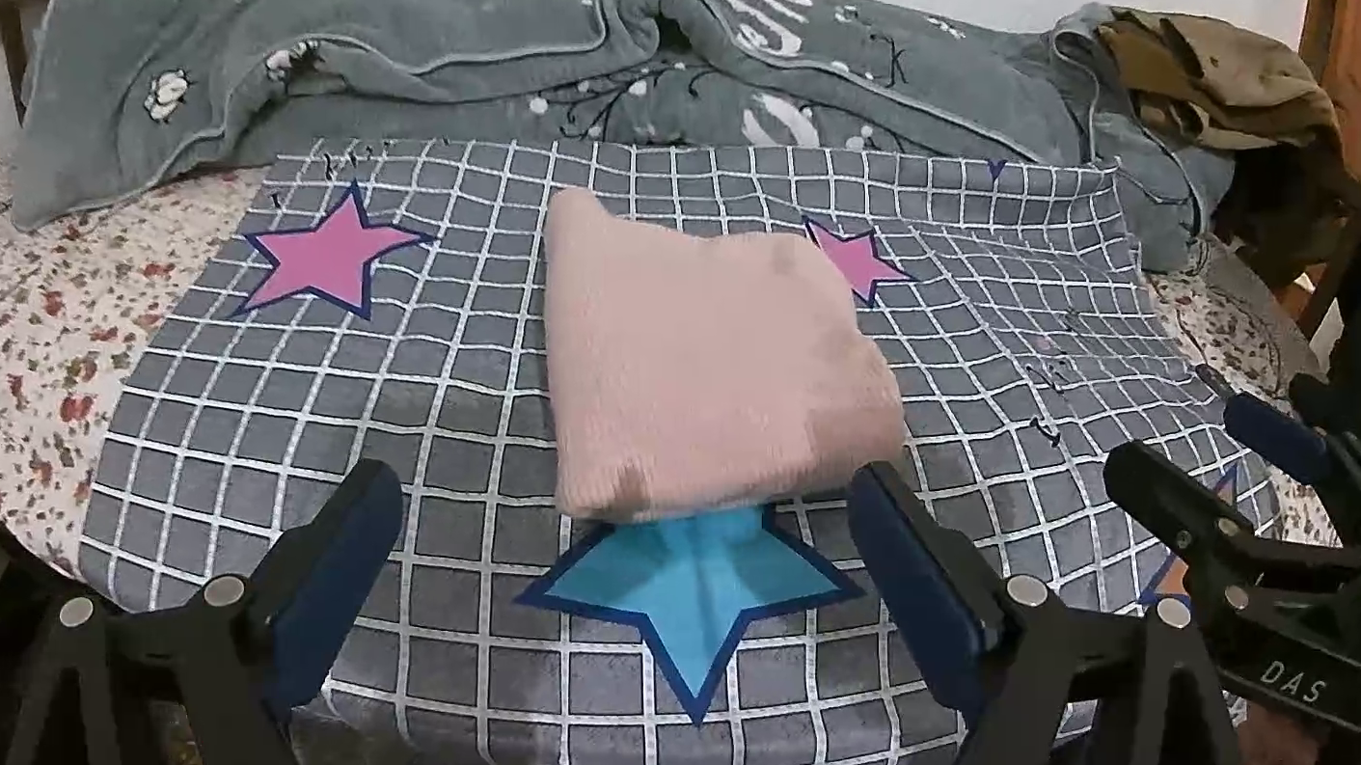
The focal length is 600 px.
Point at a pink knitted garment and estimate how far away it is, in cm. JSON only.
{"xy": [711, 371], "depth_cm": 31.0}
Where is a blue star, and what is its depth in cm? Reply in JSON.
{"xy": [690, 580], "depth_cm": 28.0}
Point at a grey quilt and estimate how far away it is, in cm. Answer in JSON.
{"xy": [153, 75], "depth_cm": 53.5}
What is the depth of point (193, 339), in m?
0.36
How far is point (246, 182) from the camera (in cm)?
57.7
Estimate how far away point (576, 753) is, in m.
0.23
